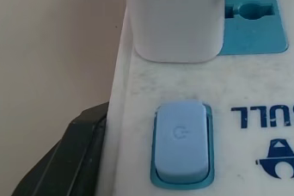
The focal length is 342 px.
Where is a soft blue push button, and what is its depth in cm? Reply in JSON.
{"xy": [181, 141], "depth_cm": 7.3}
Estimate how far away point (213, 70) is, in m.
0.086
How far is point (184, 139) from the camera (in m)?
0.073
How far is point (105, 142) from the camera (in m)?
0.077
